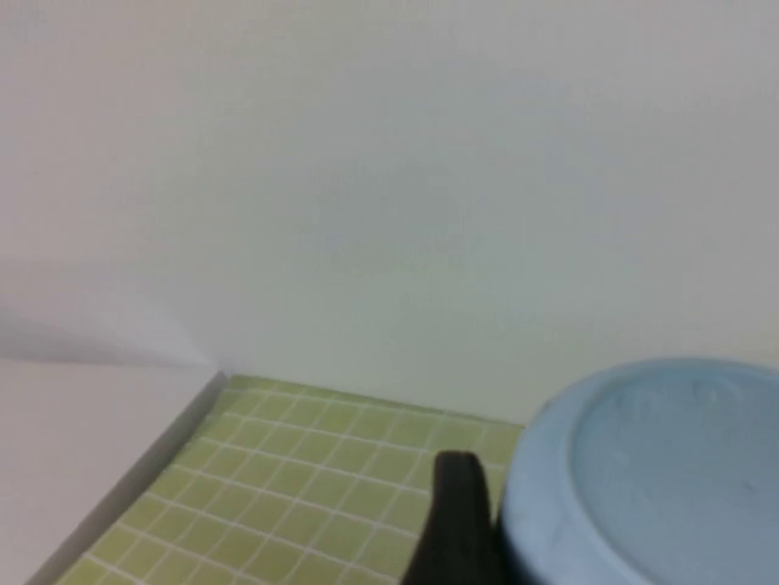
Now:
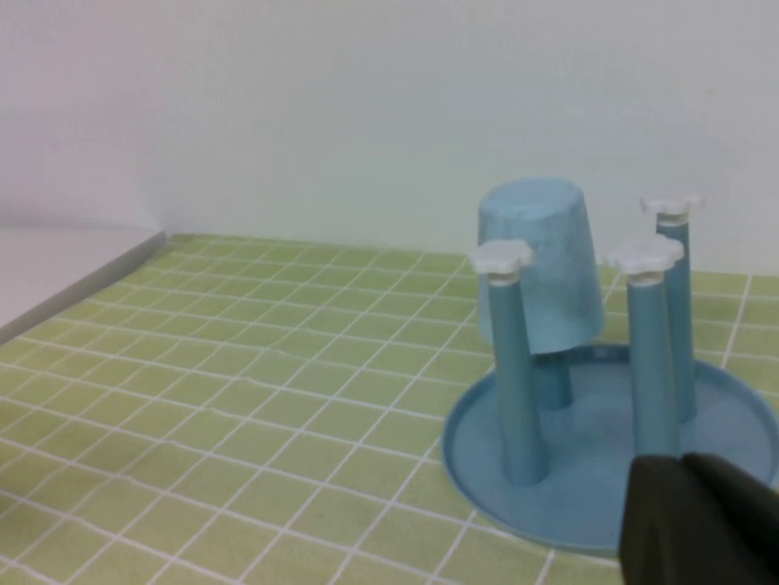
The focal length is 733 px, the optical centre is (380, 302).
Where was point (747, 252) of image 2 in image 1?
out of view
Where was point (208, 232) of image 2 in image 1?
[263, 381]
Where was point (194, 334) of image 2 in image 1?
[250, 564]
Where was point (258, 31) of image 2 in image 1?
[269, 216]
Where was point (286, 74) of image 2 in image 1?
[307, 256]
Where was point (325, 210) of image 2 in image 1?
[375, 373]
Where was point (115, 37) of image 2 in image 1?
[130, 215]
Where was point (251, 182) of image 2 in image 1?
[294, 343]
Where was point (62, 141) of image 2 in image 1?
[107, 298]
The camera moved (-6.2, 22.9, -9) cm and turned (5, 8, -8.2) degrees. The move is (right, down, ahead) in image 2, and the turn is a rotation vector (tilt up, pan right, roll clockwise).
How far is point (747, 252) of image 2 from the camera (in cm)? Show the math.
In image 1: out of view, so can't triangulate
Depth by eye ≈ 59.7 cm
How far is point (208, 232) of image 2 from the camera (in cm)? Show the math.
In image 1: (263, 381)
Lens distortion: small
Corrected for the turn = (263, 381) rotated by (-5, -8, 8.2) degrees = (138, 424)
Disparity in y = 424 − 232 = 192 px
Pixels from centre = 424 − 302 = 122 px
Depth = (focal length × move down − pixels from centre × move ahead) ÷ disparity = (733 × 22.9 − 122 × (-9)) ÷ 192 = (16785.7 − (-1098)) ÷ 192 = 17883.7 ÷ 192 = 93.1 cm
